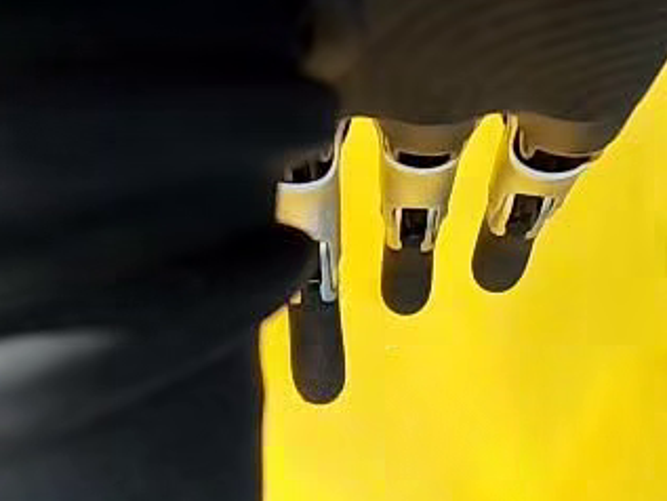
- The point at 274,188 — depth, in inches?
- 2.4 in.
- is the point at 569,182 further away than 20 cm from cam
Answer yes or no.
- No.
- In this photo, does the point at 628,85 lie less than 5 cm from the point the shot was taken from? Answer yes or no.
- No.
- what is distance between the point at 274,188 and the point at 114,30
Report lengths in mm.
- 20 mm.
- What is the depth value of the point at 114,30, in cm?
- 4.5 cm.
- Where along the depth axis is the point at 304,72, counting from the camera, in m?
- 0.060 m.
